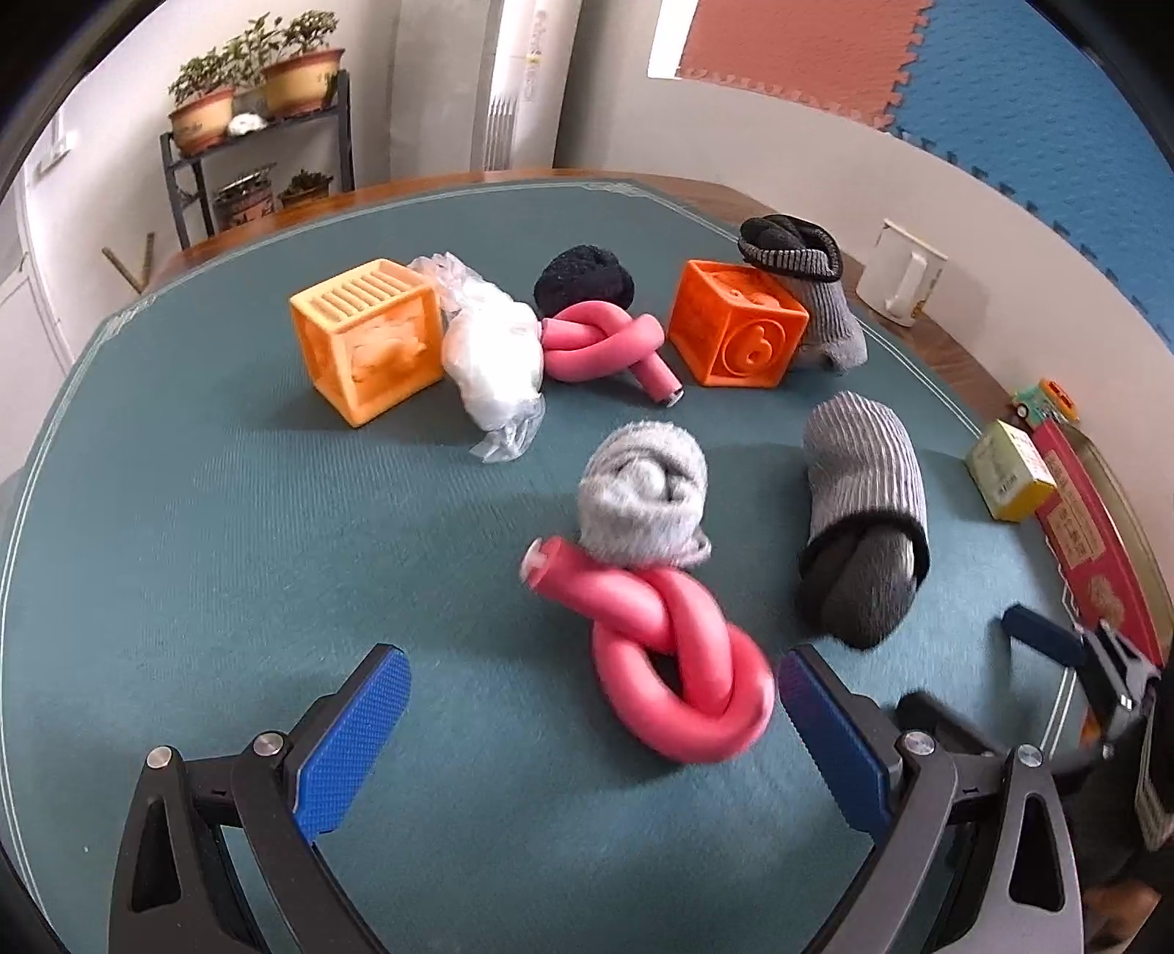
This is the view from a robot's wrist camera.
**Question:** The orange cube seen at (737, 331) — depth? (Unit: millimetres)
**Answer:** 199 millimetres

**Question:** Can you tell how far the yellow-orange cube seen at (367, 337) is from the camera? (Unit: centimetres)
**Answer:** 15.8 centimetres

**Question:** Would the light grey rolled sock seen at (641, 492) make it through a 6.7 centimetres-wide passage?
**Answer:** Yep

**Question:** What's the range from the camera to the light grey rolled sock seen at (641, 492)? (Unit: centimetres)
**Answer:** 11.0 centimetres

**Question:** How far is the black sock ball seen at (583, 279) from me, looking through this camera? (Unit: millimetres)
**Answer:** 206 millimetres

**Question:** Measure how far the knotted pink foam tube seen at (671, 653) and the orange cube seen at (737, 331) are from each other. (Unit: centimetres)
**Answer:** 15.6 centimetres

